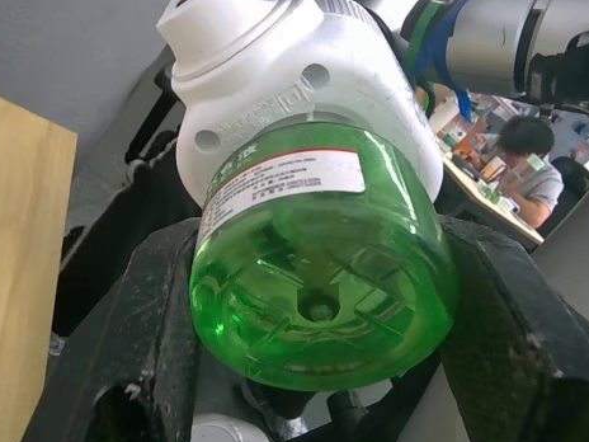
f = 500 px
Input: How far off is pixel (x=489, y=57) from whoever took this picture?
Output: approx. 300 mm
Input: Verify: pixel (x=67, y=155) has smaller depth from the camera than pixel (x=344, y=274).
Output: no
Input: Can you tell how far pixel (x=416, y=133) is from the camera?
Output: approx. 111 mm
Input: How far is pixel (x=537, y=321) from pixel (x=344, y=274)?
Output: approx. 26 mm
Input: Depth difference? pixel (x=6, y=41) vs. pixel (x=239, y=28).
Output: approx. 566 mm
Input: I want to know how far pixel (x=537, y=321) is from the camera.
Output: approx. 65 mm
Input: how far apart pixel (x=239, y=28) and pixel (x=67, y=155)
Output: approx. 470 mm
Input: Could you work out the distance between pixel (x=489, y=57) and pixel (x=6, y=41)?
Output: approx. 653 mm
